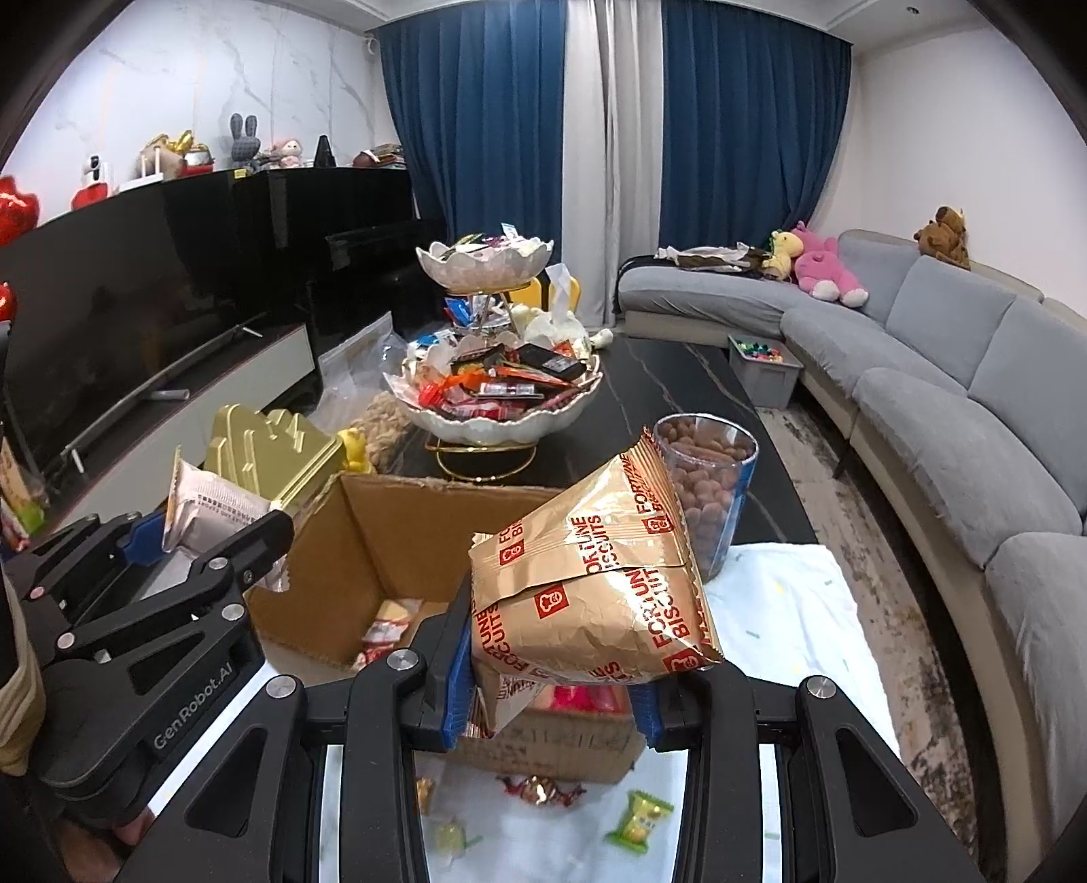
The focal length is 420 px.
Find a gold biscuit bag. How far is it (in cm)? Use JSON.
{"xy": [586, 589], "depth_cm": 7.9}
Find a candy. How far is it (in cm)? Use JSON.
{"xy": [647, 810], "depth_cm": 20.6}
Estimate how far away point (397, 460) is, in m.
0.579
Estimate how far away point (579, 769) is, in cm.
20.5
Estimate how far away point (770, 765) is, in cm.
20.3
